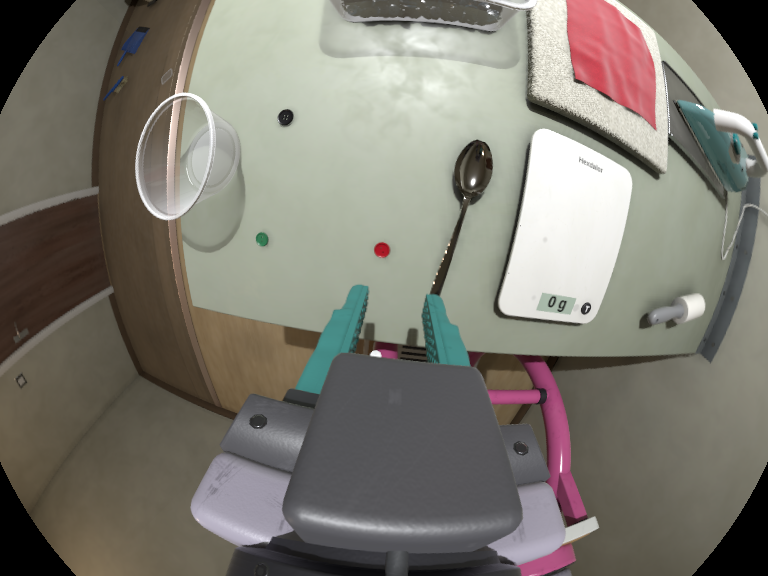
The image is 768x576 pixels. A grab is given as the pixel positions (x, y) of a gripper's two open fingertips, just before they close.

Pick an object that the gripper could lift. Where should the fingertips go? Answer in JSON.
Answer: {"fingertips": [[446, 211], [473, 217]]}

